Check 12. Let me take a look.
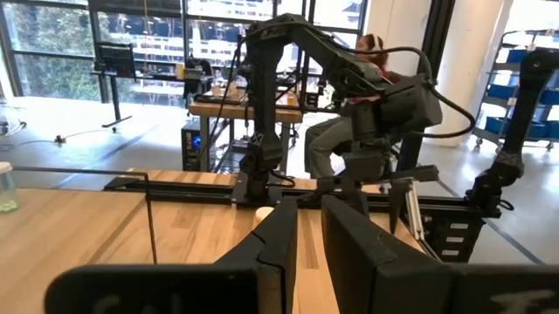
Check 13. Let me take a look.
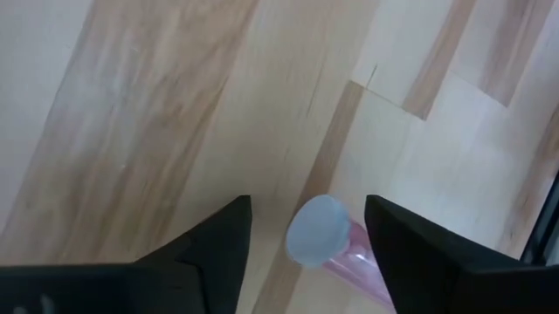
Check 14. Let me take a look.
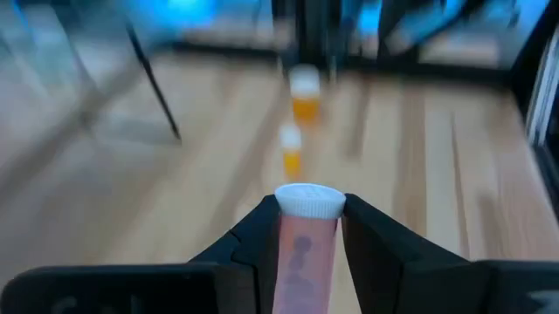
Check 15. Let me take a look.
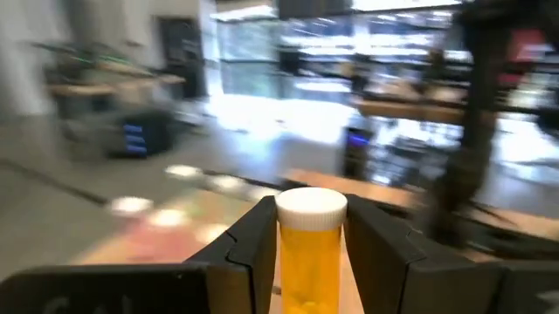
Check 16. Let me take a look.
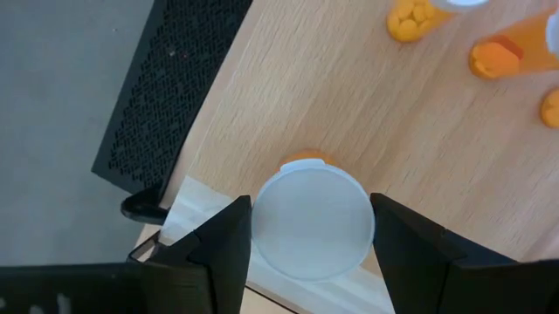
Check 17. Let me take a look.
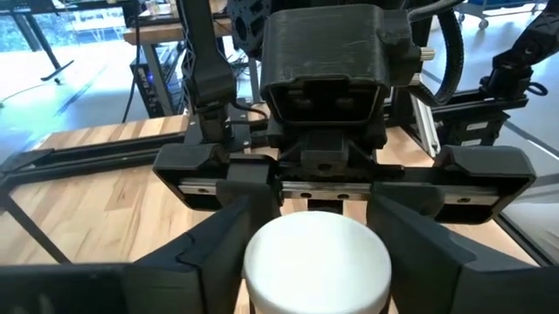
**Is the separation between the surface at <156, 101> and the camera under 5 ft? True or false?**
false

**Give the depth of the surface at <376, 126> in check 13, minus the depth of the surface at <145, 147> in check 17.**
-1.4 ft

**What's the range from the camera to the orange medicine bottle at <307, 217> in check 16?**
0.3 ft

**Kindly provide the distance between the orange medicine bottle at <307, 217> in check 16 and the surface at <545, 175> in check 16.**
0.5 ft

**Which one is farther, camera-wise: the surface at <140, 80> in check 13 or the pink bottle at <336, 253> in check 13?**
the pink bottle at <336, 253> in check 13

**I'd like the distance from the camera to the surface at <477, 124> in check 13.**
0.5 ft

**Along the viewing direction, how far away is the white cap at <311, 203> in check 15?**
0.3 ft

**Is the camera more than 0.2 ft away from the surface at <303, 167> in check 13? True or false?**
true

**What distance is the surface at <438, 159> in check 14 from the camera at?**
1.3 ft

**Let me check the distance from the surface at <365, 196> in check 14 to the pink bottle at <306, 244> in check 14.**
0.9 ft

